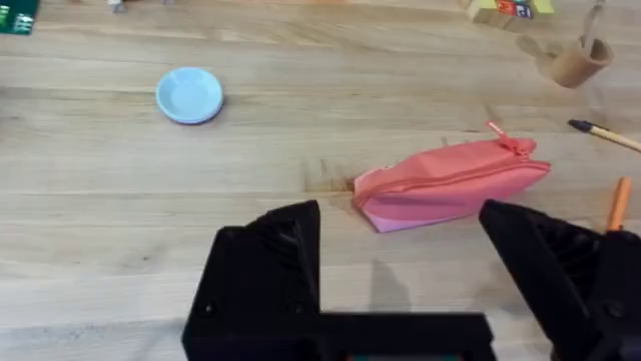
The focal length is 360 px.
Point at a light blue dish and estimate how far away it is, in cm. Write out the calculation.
Location: (188, 95)
Opposite edges: (155, 95), (223, 95)
Apparent size = 223 - 155 = 68 px
Actual size ~ 8.2 cm
Depth = focal length * actual size / apparent size = 360 * 8.2 / 68 = 43.4 cm
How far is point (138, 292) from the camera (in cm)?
38.5
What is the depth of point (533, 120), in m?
0.55
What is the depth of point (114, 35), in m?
0.49
